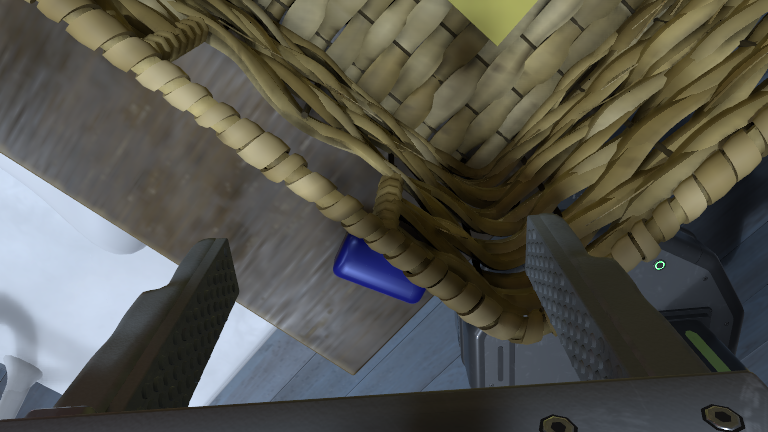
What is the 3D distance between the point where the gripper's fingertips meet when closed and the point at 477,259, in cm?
9.3

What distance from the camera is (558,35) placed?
0.945ft

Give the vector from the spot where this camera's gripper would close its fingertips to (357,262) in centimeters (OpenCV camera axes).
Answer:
(-1.5, 1.7, 16.6)

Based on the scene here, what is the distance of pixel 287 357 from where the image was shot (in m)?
1.298

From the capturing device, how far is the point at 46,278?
0.729 m

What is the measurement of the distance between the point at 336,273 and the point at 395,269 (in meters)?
0.038

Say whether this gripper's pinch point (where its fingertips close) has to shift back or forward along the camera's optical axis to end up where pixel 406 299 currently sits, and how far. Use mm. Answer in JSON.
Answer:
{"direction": "forward", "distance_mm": 179}

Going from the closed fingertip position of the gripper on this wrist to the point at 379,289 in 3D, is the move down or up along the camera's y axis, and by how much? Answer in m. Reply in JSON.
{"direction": "down", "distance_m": 0.036}

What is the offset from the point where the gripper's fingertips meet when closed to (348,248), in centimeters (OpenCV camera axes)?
(-2.1, 0.8, 16.3)

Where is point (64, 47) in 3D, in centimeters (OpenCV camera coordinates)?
(-17.9, -9.4, 29.3)

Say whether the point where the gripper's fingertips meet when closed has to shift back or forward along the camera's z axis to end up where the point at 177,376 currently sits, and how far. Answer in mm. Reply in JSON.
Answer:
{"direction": "back", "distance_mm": 47}

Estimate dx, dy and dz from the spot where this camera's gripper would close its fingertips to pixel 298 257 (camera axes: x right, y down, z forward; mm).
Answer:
(-55, 16, 185)

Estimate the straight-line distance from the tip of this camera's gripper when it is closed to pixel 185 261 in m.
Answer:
0.057

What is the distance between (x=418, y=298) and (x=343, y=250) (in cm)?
5.9

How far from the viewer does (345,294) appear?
14.20 inches

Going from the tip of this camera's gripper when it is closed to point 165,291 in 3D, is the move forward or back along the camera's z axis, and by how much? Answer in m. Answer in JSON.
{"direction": "back", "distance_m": 0.032}

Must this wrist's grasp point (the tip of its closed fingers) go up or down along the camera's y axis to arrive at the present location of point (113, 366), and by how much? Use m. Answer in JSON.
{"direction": "down", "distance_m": 0.018}

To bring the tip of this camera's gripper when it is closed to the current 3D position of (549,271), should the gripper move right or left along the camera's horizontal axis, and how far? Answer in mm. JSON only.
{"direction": "right", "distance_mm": 45}

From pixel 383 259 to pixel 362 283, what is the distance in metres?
0.023

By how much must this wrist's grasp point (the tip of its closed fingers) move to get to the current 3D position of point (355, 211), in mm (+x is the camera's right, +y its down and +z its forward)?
(-9, -14, 33)
